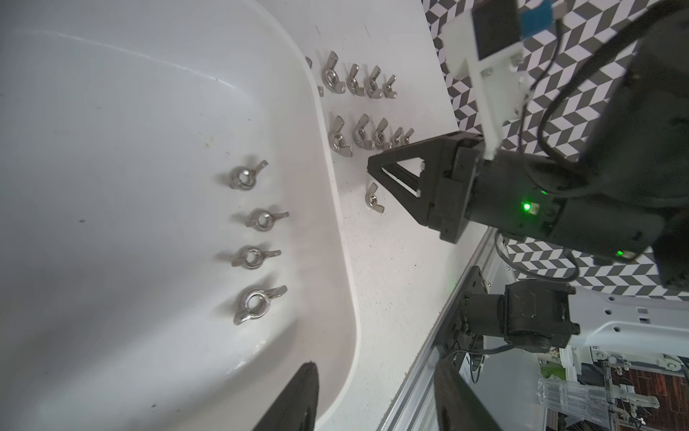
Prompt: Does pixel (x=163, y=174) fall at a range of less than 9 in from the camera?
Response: Yes

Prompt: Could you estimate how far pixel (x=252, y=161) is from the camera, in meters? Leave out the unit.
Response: 0.185

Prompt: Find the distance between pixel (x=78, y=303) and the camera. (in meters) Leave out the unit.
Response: 0.119

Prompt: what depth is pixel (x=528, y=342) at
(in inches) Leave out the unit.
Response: 12.2

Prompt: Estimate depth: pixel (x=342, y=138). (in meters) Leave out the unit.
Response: 0.260

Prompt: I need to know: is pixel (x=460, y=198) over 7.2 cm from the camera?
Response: Yes

